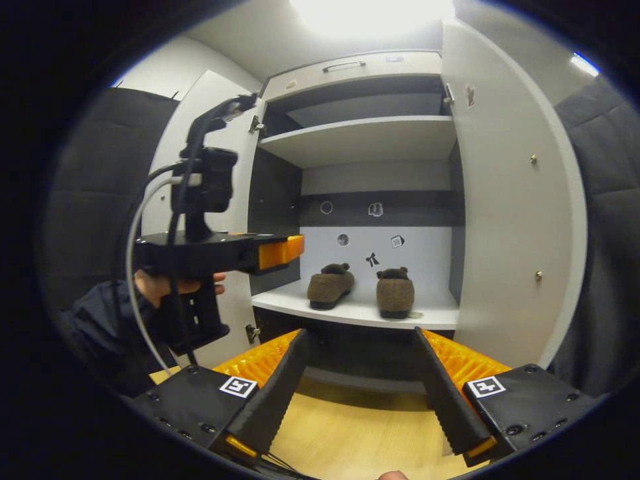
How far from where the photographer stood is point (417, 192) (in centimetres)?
57.1

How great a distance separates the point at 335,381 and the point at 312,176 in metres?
0.69

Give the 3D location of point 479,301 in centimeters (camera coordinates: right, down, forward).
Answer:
(20.6, 9.4, 21.2)

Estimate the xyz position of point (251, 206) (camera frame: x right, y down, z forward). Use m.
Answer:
(-0.173, -0.094, 0.510)

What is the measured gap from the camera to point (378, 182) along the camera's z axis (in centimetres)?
62.2

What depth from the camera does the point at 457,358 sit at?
81mm

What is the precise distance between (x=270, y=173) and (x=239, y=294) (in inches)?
14.54

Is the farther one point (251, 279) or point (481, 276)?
point (251, 279)

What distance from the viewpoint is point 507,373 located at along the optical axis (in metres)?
0.05

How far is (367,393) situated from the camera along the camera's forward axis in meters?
0.44

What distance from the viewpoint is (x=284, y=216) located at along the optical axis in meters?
0.65

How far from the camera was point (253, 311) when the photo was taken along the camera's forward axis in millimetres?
491

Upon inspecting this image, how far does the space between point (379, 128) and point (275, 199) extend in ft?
1.16

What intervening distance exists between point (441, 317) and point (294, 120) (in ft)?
2.48

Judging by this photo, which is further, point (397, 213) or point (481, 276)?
point (397, 213)

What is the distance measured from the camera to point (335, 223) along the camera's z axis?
682 millimetres

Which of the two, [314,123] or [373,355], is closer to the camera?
[373,355]
